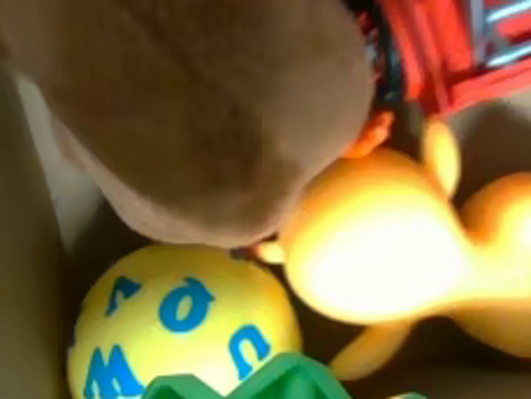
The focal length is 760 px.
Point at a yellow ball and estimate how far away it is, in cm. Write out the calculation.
Position in the image: (186, 312)
Opposite edges: (68, 366), (277, 283)
Span in pixels = √((277 - 68)² + (366 - 283)²) = 225 px
Physical span ≈ 5.9 cm
Depth = focal length · physical span / span in pixels = 760 · 5.9 / 225 = 19.9 cm
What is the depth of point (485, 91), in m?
0.19
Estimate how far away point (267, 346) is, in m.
0.20
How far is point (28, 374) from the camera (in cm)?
17.7
